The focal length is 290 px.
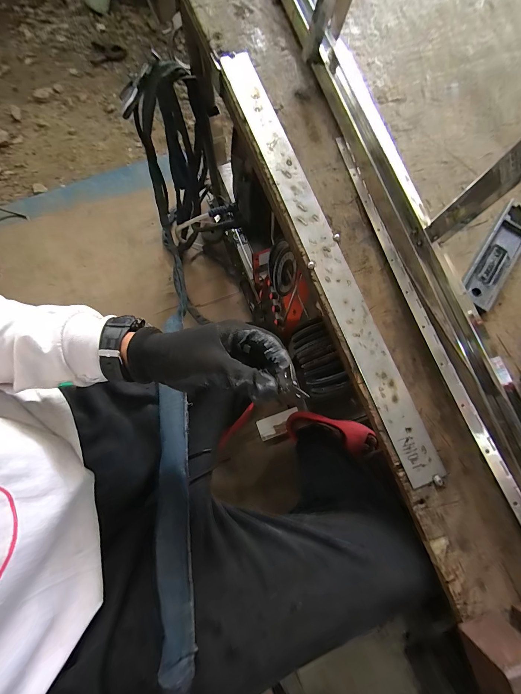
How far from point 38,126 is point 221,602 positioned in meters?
2.08

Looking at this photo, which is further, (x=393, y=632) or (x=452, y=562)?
(x=393, y=632)

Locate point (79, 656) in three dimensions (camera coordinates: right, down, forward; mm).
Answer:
(-166, 283, 262)

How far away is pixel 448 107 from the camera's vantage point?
1.581ft

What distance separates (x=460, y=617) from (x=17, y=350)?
512mm

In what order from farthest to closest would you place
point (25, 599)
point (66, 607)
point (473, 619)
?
point (473, 619) → point (66, 607) → point (25, 599)

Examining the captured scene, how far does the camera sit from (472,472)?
1.093ft

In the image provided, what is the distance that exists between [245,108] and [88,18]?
220.0cm

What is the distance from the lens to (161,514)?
320 mm

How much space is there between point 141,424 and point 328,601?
0.968 ft

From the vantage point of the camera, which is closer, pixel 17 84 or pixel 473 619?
pixel 473 619

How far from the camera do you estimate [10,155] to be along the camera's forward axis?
1371 mm

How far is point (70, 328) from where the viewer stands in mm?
264

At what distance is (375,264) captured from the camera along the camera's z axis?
1.321 feet

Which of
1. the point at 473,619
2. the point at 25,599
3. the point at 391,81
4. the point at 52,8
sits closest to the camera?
the point at 25,599

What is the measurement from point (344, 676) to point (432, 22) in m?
1.08

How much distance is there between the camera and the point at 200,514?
0.36 metres

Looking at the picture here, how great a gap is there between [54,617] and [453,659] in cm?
45.6

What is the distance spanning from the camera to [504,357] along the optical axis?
372 mm

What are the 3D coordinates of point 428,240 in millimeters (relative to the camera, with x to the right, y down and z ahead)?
(217, -138, 370)

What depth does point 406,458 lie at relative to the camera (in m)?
0.34

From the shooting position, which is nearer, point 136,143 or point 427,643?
point 427,643

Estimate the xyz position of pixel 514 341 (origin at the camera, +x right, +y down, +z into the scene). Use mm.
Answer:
(335, -7, 379)
